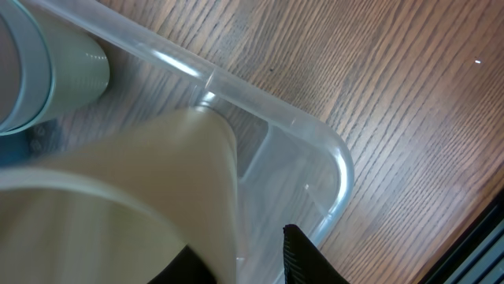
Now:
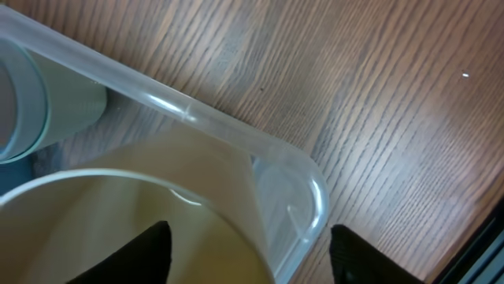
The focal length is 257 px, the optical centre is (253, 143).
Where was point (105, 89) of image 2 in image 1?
[108, 65]
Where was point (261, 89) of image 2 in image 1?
[271, 70]
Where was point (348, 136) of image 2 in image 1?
[357, 121]
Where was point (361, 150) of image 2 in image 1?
[369, 135]
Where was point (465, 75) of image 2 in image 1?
[478, 61]
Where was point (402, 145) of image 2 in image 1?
[409, 132]
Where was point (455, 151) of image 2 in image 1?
[462, 139]
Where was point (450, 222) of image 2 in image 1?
[452, 209]
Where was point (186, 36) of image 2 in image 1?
[194, 11]
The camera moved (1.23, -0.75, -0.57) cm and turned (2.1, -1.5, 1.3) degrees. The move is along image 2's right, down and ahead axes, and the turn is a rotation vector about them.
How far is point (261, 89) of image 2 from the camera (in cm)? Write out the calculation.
In image 1: (271, 70)
Lens distortion: small
With the camera's turn undone = (271, 70) rotated by (-2.1, 1.5, -1.3) degrees = (276, 79)
Parallax in x = 276 − 261 = 15 px
Pixels from centre = 276 − 253 = 23 px
Depth = (focal length × move right − pixels from centre × move ahead) ÷ parallax = (257 × 1.23 − 23 × (-0.57)) ÷ 15 = (316.11 − (-13.11)) ÷ 15 = 329.22 ÷ 15 = 21.9 cm
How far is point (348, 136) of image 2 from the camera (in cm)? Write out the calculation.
In image 1: (357, 121)
Lens distortion: small
With the camera's turn undone = (357, 121) rotated by (-2.1, 1.5, -1.3) degrees = (364, 128)
Parallax in x = 364 − 348 = 16 px
Pixels from centre = 364 − 253 = 111 px
Depth = (focal length × move right − pixels from centre × move ahead) ÷ parallax = (257 × 1.23 − 111 × (-0.57)) ÷ 16 = (316.11 − (-63.27)) ÷ 16 = 379.38 ÷ 16 = 23.7 cm
